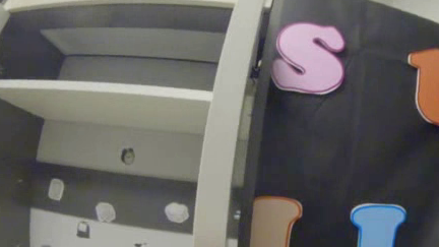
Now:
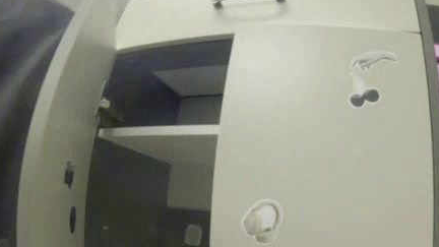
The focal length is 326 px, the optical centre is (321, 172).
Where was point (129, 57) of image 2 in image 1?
[21, 15]
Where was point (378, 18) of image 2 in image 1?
out of view
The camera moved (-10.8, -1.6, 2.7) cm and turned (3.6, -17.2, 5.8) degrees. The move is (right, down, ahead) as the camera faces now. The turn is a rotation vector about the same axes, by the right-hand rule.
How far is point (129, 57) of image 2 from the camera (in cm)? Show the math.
Same point in image 1: (21, 15)
Lens distortion: too large to triangulate
Depth by eye ≈ 45.0 cm
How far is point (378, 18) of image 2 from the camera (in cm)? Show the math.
Same point in image 1: out of view, so can't triangulate
Depth by eye ≈ 41.1 cm
